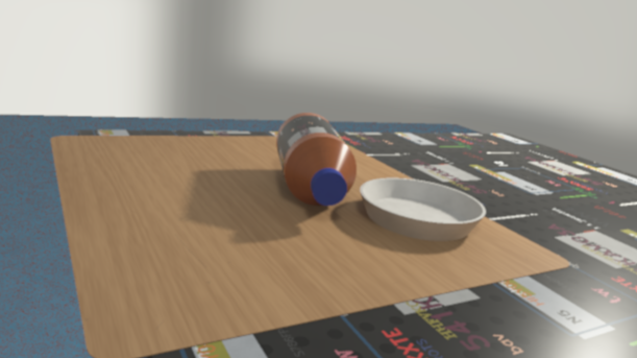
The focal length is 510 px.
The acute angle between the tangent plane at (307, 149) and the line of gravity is 41 degrees.
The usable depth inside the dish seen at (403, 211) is 1.8 cm.
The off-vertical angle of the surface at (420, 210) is 90 degrees.
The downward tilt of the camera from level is 18 degrees.
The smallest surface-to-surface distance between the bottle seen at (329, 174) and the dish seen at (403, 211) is 0.8 cm.
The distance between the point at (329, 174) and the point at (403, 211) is 10.4 cm.
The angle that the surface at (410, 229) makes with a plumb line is 26 degrees.
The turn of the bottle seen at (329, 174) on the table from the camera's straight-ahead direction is 11 degrees.
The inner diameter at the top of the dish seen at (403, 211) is 11.4 cm.
